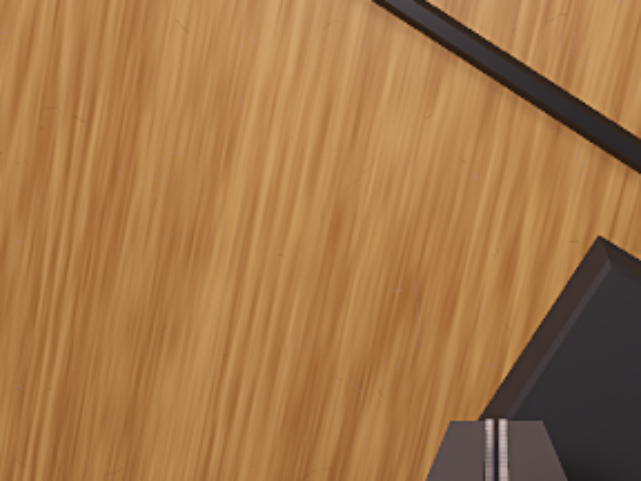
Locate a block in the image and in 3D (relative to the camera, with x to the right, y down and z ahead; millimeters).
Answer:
[626,390], at (74, 36, 175)

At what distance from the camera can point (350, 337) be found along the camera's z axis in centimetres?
22.3

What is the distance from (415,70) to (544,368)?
85mm

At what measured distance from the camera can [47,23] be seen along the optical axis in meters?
0.227

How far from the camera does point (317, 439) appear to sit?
0.233 metres

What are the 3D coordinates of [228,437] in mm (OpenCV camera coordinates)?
(-25, 57, 240)

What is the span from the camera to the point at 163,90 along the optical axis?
0.222 metres

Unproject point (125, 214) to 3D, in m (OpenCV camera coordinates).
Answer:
(-0.053, -0.008, 0.233)

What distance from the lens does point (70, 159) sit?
0.234m

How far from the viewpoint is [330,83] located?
20.9cm

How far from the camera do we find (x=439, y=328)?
0.215 meters

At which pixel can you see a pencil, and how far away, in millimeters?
(530, 85), 187 millimeters

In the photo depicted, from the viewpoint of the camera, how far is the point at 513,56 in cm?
19.0
